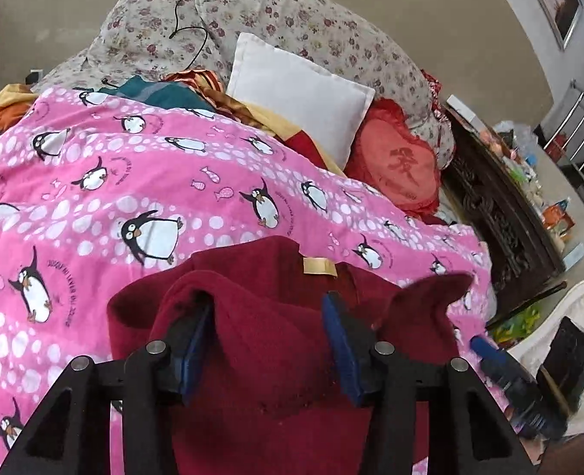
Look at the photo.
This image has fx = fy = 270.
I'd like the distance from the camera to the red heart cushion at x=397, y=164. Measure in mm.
764
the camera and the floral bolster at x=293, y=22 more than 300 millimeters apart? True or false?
true
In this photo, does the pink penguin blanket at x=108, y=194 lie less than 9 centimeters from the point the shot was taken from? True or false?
false
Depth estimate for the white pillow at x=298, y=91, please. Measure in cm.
58.2
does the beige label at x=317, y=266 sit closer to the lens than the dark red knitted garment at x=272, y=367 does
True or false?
false
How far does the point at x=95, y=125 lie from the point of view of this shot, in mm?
253
